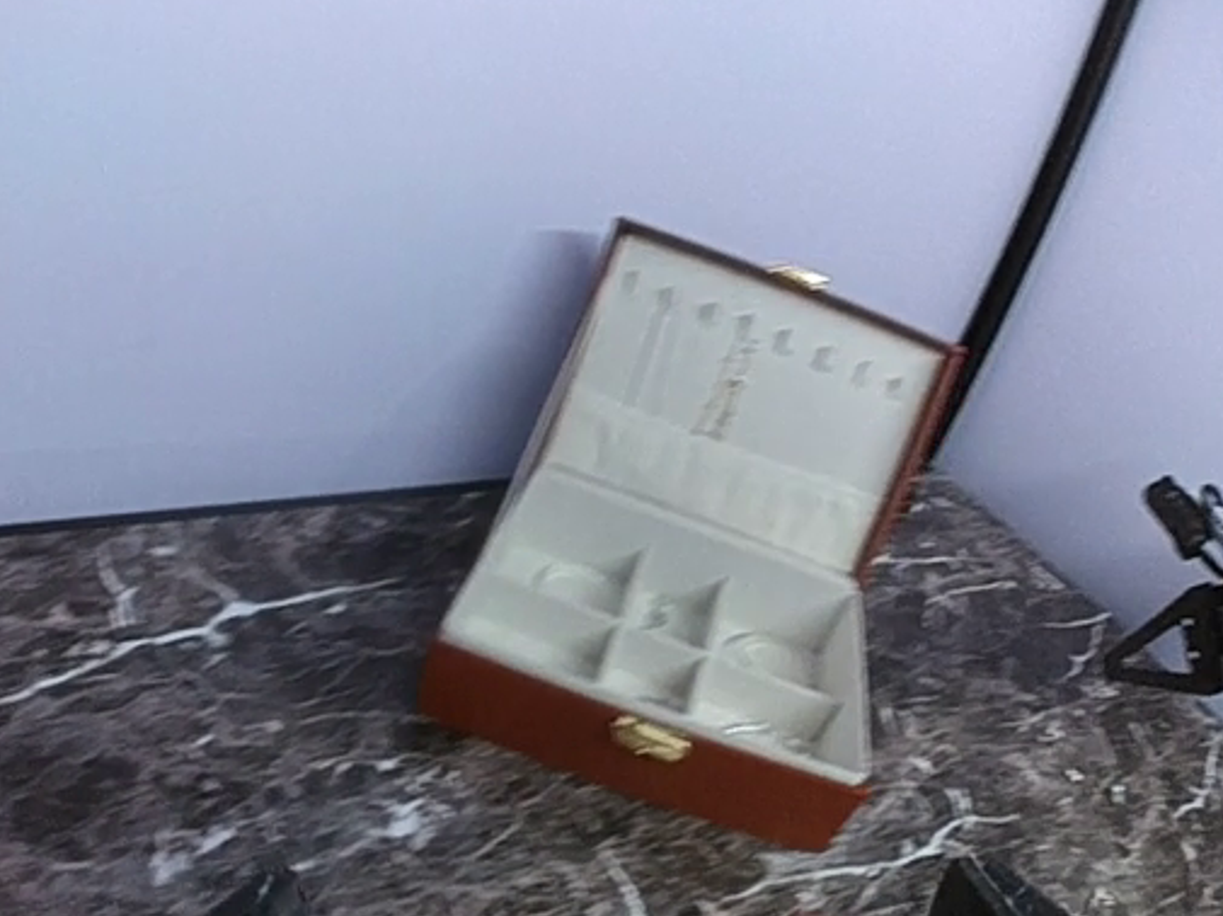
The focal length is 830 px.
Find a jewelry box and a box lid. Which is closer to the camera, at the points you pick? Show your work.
Jewelry box: at (735, 703), depth: about 47.2 cm
Box lid: at (735, 396), depth: about 52.4 cm
Compare the depths: 47.2 < 52.4
Closer: jewelry box
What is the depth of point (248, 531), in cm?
49.0
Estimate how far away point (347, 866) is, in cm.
33.0
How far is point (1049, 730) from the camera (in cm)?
54.9
